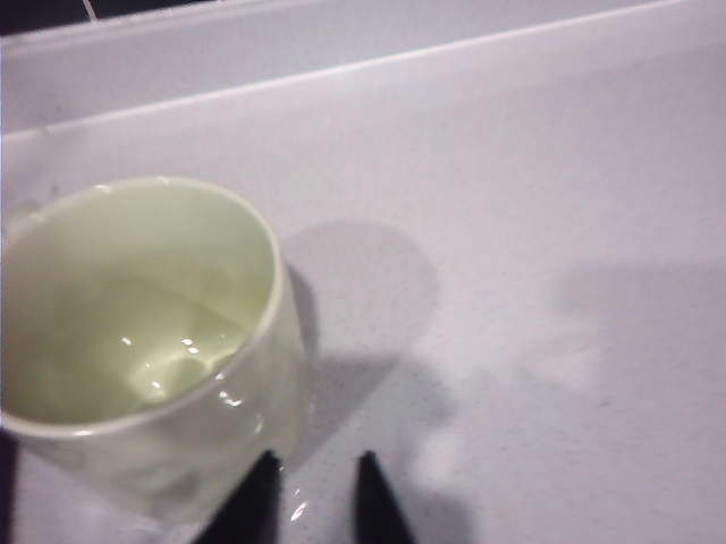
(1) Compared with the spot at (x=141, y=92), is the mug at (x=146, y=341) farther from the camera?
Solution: No.
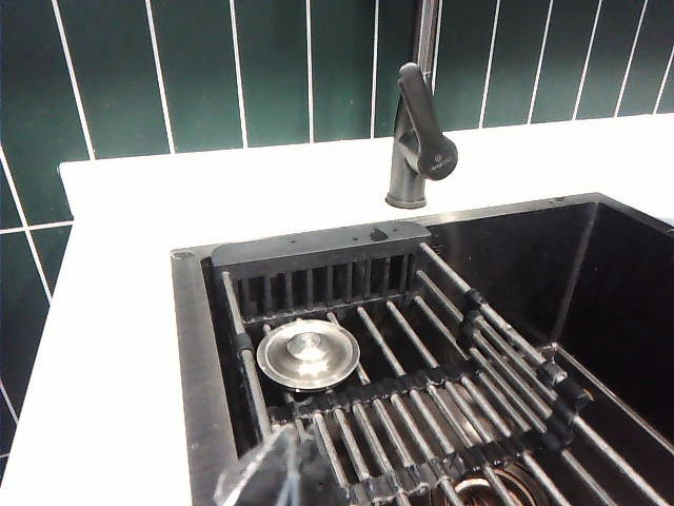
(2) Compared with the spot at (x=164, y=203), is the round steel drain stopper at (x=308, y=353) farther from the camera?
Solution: No.
